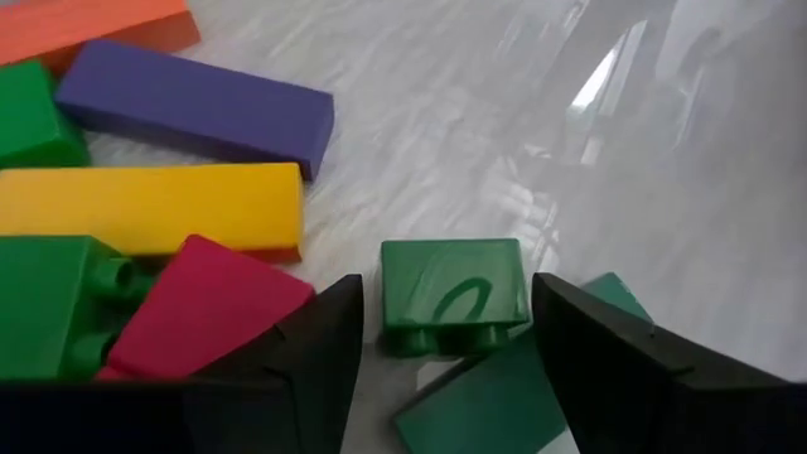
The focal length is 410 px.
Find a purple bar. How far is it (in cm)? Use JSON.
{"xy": [139, 93], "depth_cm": 11.7}
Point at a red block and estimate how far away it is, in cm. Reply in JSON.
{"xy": [220, 298], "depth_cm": 8.5}
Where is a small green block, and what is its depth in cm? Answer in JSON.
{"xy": [73, 288], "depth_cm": 8.1}
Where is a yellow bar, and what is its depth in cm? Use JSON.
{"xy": [231, 202], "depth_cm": 10.7}
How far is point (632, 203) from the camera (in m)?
0.14
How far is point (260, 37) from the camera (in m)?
0.15
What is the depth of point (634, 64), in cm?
16.5
